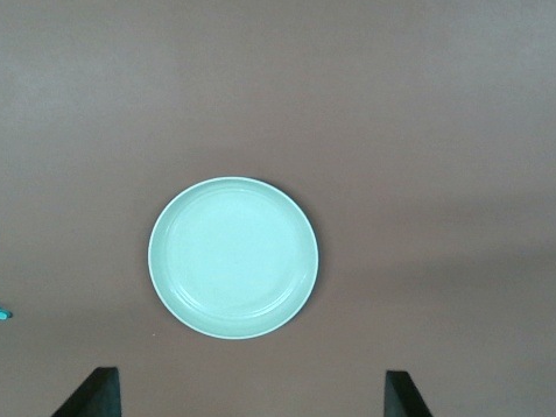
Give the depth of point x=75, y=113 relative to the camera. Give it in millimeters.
About 523 mm from the camera.

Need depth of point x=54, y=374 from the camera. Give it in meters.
About 0.586 m from the camera.

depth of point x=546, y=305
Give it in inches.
21.8 in or so.

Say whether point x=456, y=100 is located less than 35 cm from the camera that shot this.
no

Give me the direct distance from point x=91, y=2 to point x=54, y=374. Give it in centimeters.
It comes to 46.0 cm.

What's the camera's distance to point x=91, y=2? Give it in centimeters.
About 50.0 cm from the camera.

